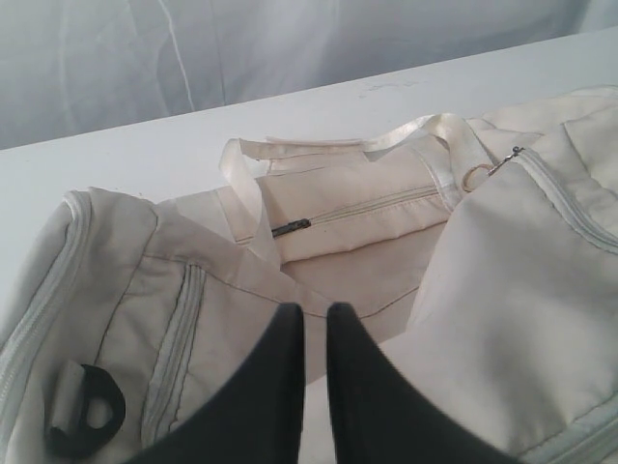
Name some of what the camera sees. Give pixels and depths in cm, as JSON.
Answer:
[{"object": "inner zip pocket", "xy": [290, 228], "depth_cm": 43.9}]

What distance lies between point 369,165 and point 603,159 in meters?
0.21

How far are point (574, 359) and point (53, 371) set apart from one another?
0.25 m

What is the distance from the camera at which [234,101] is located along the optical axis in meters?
0.69

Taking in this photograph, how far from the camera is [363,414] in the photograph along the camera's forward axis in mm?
78

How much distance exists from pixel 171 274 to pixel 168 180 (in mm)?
235

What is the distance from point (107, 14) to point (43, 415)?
485mm

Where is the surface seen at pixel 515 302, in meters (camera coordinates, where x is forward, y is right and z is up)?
(0.252, 0.109, -0.048)

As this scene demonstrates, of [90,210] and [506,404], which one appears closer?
[506,404]

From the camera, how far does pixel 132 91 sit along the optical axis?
2.067 ft

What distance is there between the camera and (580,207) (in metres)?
0.38

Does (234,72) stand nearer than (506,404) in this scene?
No

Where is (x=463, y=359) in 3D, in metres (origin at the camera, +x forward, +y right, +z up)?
(0.220, 0.071, -0.068)

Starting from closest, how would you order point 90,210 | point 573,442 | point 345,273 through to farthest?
point 573,442
point 90,210
point 345,273

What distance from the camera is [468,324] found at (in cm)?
23.3

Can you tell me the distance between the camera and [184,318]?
0.992 feet

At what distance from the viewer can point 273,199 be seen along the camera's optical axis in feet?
1.48

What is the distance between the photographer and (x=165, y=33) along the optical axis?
59.5cm
